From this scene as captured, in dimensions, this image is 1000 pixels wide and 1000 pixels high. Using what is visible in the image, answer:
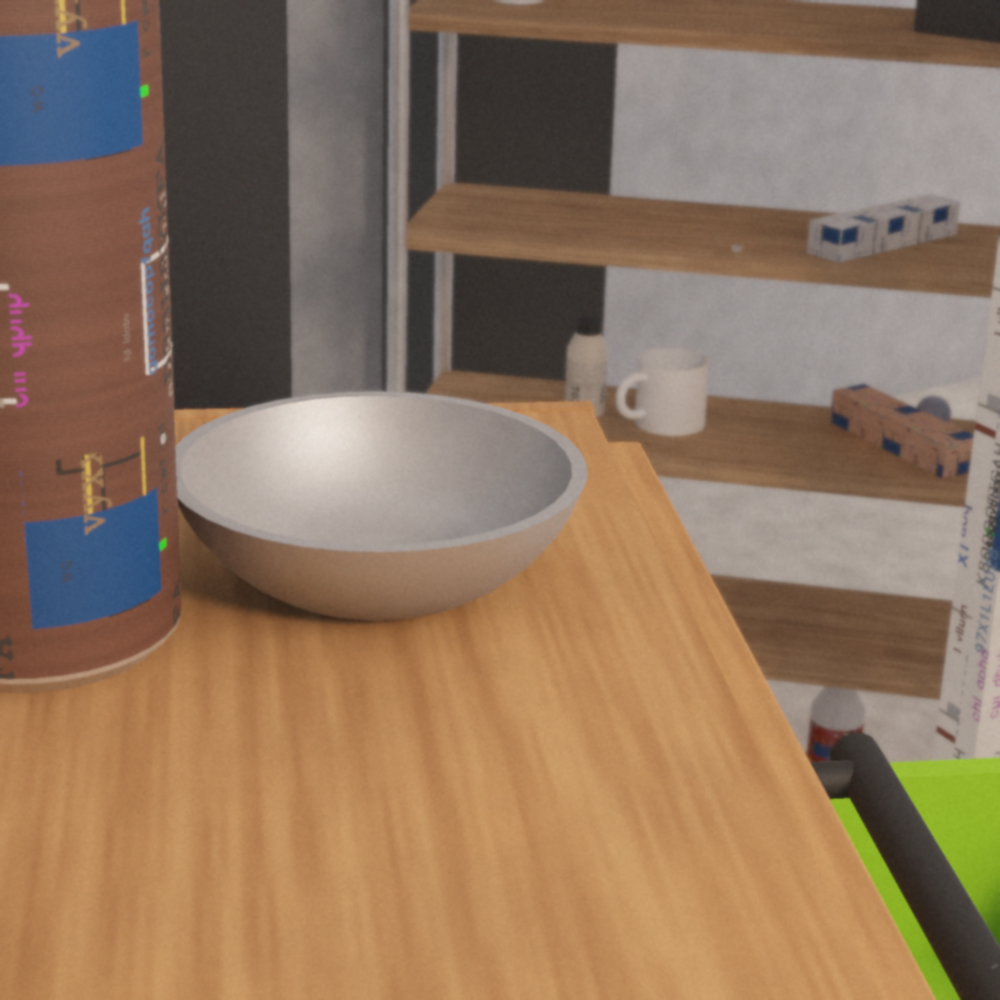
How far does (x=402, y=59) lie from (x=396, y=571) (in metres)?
1.756

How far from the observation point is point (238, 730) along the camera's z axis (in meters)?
0.354

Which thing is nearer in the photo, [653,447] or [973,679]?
[973,679]

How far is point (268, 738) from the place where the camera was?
352mm

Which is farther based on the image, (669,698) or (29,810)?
(669,698)

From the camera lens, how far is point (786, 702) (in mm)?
2683

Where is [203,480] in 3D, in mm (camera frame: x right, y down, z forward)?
(-59, -4, 409)

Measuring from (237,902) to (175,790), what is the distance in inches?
1.35

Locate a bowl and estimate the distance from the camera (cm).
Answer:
(377, 498), 43.3 cm

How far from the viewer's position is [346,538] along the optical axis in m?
0.420

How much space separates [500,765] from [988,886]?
10.33 inches

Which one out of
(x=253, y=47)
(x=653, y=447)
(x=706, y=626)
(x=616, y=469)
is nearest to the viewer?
(x=706, y=626)

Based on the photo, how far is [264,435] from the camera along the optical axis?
42.8cm

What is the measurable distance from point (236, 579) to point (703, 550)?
273.5cm

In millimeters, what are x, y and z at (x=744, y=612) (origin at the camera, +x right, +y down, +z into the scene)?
(284, 131, 2373)

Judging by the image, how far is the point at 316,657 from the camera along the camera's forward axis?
1.247 feet

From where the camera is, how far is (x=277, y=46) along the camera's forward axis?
1.189 meters

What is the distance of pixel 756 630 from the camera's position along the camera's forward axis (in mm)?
2331
